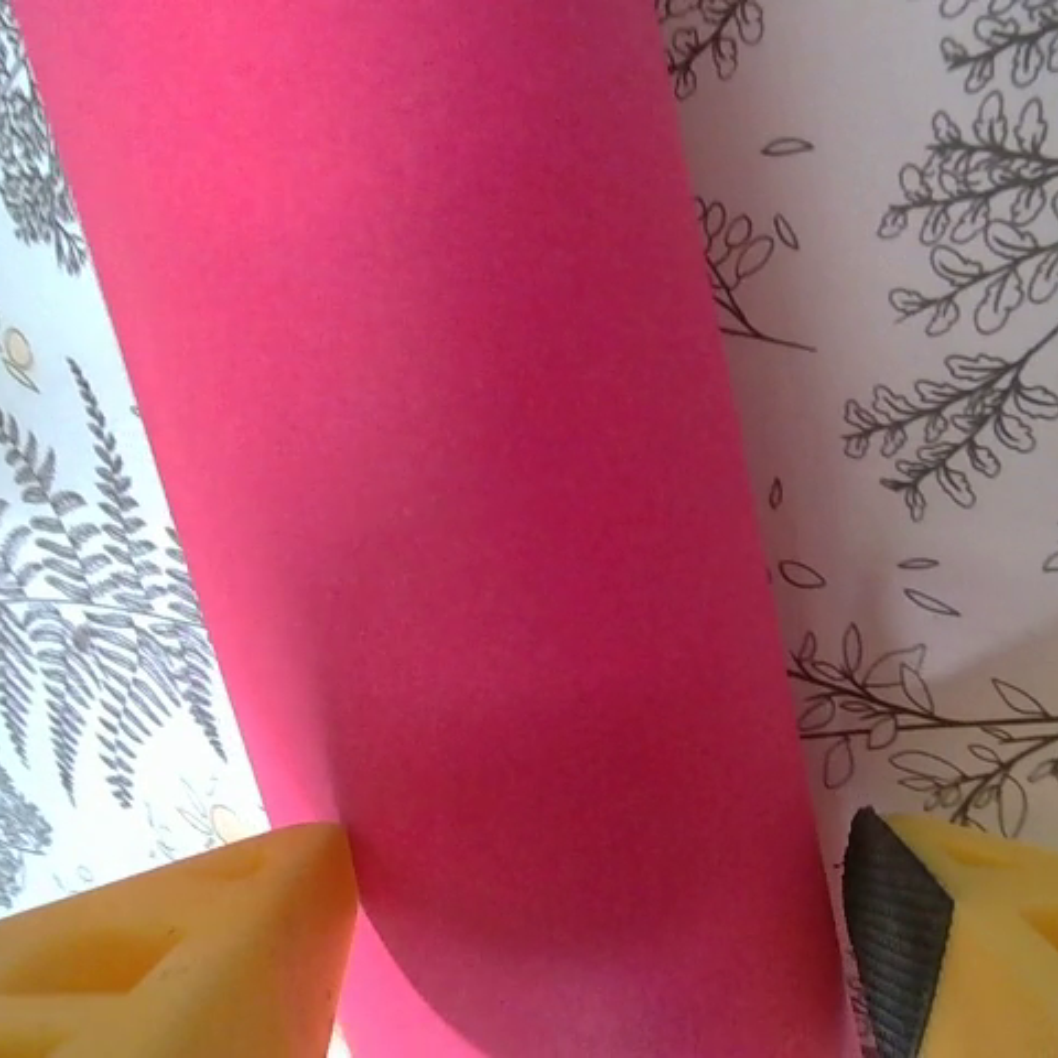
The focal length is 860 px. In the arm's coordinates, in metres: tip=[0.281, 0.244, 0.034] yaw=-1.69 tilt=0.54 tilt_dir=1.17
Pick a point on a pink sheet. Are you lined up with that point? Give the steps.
Pink sheet: pixel (395, 232)
Going straight down, the gripper lands at: (605, 856)
Error right in the image: about -0.013 m
Error up in the image: about 0.064 m
Image right, in the arm's axes = (cos(yaw), sin(yaw)) = (cos(-1.69), sin(-1.69)) = (-0.119, -0.993)
Image up, in the arm's axes = (-sin(yaw), cos(yaw)) = (0.993, -0.119)
Move = error right * image right + error up * image up = -0.013 * (-0.119, -0.993) + 0.064 * (0.993, -0.119) = (0.065, 0.005) m
New position = tip + move = (0.281, 0.244) + (0.065, 0.005) = (0.346, 0.249) m
Length of the move = sqrt(0.065^2 + 0.005^2) = 0.065 m
Lined up (within 0.02 m)? 0.065 >= 0.02, so no
